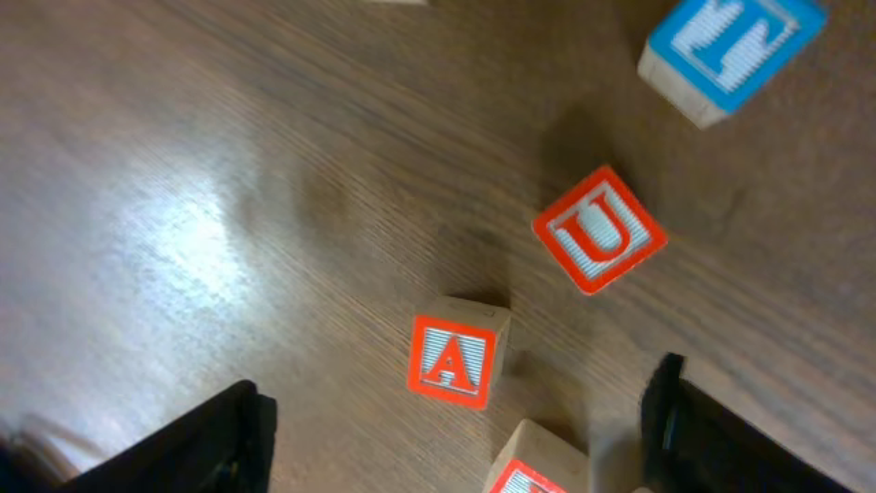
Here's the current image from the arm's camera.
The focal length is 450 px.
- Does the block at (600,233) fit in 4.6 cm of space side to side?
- yes
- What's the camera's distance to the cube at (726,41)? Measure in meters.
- 0.119 m
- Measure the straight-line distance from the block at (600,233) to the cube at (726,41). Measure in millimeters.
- 61 mm
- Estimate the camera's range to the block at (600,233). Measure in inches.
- 5.4 in
